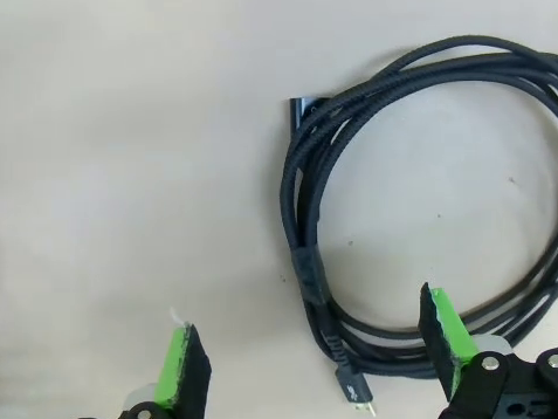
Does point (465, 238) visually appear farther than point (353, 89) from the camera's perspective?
Yes

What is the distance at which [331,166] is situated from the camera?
6.62 inches

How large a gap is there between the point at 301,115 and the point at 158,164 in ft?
0.223

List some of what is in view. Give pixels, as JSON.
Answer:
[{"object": "cable", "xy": [441, 199]}]

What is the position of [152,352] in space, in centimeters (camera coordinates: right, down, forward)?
(-6.8, 7.5, 21.1)

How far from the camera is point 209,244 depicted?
0.645 feet

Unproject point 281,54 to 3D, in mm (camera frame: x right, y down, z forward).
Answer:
(0, -67, 177)

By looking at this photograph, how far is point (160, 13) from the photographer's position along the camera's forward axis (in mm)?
172

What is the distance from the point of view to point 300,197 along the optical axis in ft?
0.592

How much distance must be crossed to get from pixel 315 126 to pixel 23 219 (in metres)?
0.154

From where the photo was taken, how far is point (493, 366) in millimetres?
92

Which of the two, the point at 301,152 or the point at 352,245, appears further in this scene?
the point at 352,245

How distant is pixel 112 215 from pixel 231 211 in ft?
0.189

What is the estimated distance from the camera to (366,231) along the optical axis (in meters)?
0.196

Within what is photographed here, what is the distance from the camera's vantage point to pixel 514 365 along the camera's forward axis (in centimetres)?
9.4

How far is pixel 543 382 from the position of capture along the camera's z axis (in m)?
0.084

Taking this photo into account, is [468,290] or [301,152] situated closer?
[301,152]
